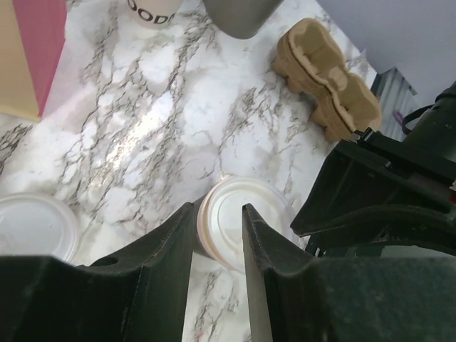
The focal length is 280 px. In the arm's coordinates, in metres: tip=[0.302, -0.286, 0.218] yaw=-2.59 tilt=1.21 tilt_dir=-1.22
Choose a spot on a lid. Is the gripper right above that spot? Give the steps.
Lid: at (38, 226)
Going straight down, the gripper lands at: (144, 235)
Error right in the image ≈ -0.102 m
Error up in the image ≈ 0.004 m
Image right, in the arm's axes = (cos(yaw), sin(yaw)) = (cos(-2.59), sin(-2.59)) = (-0.852, -0.524)
Image up, in the arm's axes = (-sin(yaw), cos(yaw)) = (0.524, -0.852)
Move = error right × image right + error up × image up = -0.102 × (-0.852, -0.524) + 0.004 × (0.524, -0.852) = (0.089, 0.050) m
Goal = tip + move = (0.302, -0.286) + (0.089, 0.050) = (0.391, -0.236) m
Distance to move = √(0.089² + 0.050²) = 0.102 m
Lined up (within 0.02 m)? 0.102 ≥ 0.02, so no
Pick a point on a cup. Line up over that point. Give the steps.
Cup: at (152, 13)
Going straight down, the gripper lands at: (144, 235)
Error right in the image ≈ -0.022 m, ignoring height (the point only appears right of the landing spot because of the viewpoint)
Error up in the image ≈ 0.270 m
Image right, in the arm's axes = (cos(yaw), sin(yaw)) = (cos(-2.59), sin(-2.59)) = (-0.852, -0.524)
Image up, in the arm's axes = (-sin(yaw), cos(yaw)) = (0.524, -0.852)
Move = error right × image right + error up × image up = -0.022 × (-0.852, -0.524) + 0.270 × (0.524, -0.852) = (0.160, -0.219) m
Goal = tip + move = (0.302, -0.286) + (0.160, -0.219) = (0.462, -0.505) m
Distance to move = √(0.160² + (-0.219)²) = 0.271 m
Lined up before the move (within 0.02 m)? 0.271 ≥ 0.02, so no
